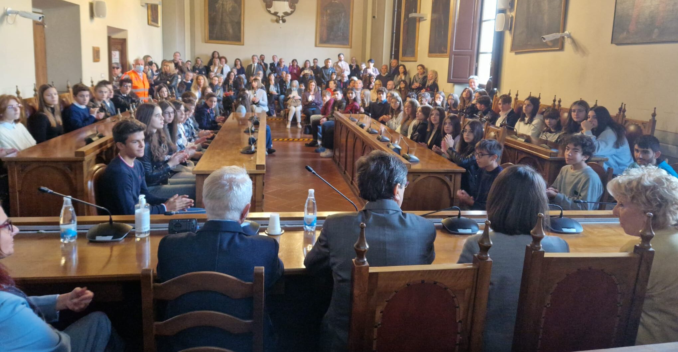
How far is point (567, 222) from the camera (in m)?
2.518
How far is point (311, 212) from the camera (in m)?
2.391
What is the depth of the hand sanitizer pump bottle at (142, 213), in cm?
221.5
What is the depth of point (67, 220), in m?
2.145
